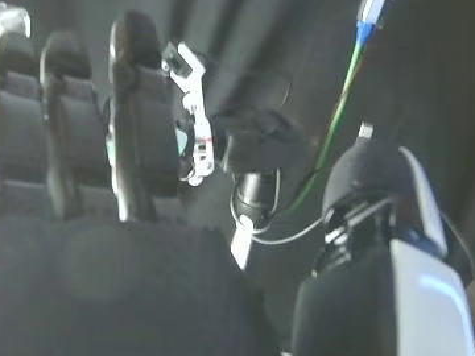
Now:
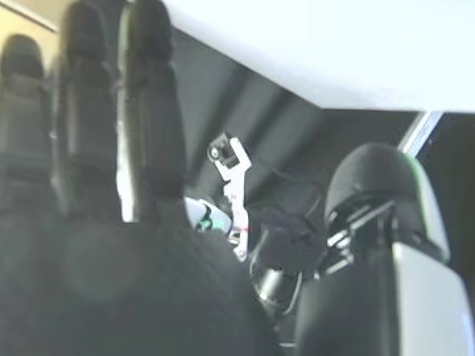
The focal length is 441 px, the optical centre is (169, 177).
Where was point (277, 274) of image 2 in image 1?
[255, 177]
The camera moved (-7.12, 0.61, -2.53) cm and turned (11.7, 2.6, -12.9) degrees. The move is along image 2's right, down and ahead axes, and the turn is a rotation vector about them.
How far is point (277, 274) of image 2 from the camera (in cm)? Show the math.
Match in image 1: (255, 177)
Lens distortion: small
Without the rotation = (255, 177) rotated by (-11.7, -2.6, 12.9) degrees = (224, 285)
Parallax in x = 224 − 277 = -53 px
Pixels from centre = 224 − 169 = 55 px
Depth = (focal length × move right − pixels from centre × move ahead) / parallax = (441 × (-7.12) − 55 × (-2.53)) / (-53) = (-3139.92 − (-139.15)) / (-53) = -3000.77 / (-53) = 56.6 cm
